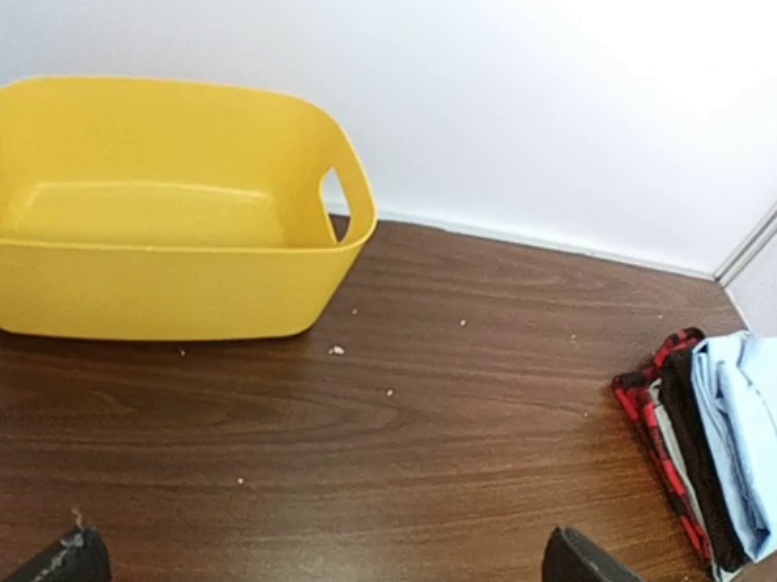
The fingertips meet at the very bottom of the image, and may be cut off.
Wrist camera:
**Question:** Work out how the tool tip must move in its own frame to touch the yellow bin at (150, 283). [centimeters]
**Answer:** 11.0 cm to the left; 4.1 cm down; 22.9 cm forward

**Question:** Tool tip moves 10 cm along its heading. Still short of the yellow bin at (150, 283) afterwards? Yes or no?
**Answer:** Yes

